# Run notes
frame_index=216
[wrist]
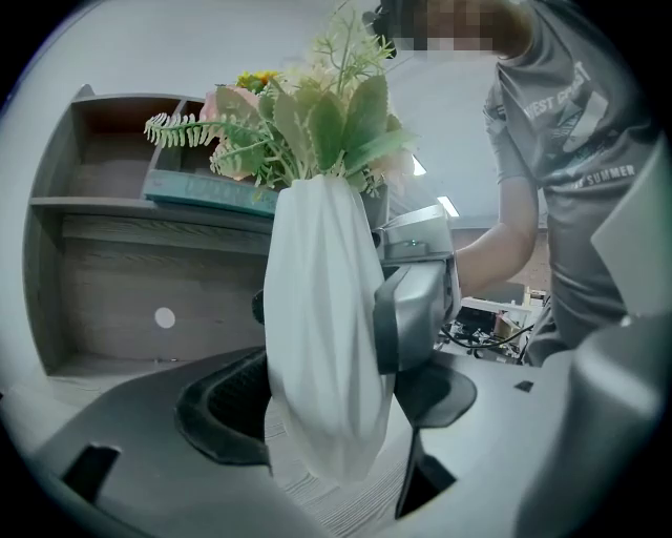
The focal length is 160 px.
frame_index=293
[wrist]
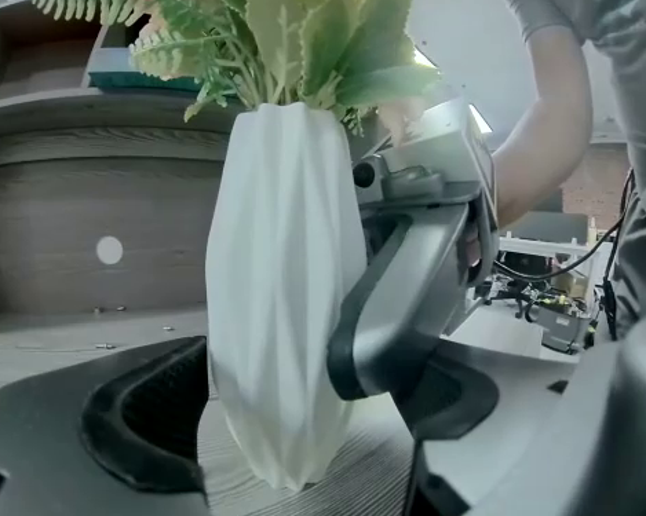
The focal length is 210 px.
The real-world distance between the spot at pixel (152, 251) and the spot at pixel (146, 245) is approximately 1.3 centimeters.
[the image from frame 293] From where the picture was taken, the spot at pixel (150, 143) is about 23.1 centimeters away.
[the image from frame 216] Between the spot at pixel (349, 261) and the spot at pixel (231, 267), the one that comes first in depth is the spot at pixel (349, 261).
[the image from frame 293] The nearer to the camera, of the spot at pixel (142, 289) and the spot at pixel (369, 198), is the spot at pixel (369, 198).
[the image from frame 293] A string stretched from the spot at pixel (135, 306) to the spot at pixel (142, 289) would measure 3.3 centimeters.
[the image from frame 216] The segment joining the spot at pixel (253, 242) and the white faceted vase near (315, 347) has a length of 32.5 centimeters.
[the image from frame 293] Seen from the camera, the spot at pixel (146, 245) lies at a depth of 27.0 centimeters.
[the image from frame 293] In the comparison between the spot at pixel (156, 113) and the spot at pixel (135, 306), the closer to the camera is the spot at pixel (156, 113).
